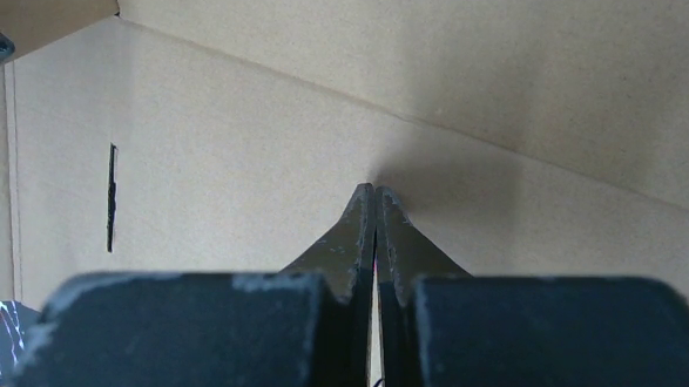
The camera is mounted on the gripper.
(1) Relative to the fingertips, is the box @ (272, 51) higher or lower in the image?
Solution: higher
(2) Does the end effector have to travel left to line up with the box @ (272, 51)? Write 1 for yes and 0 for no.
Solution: 1
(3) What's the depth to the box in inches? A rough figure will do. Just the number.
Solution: 6
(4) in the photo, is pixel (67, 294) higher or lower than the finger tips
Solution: lower
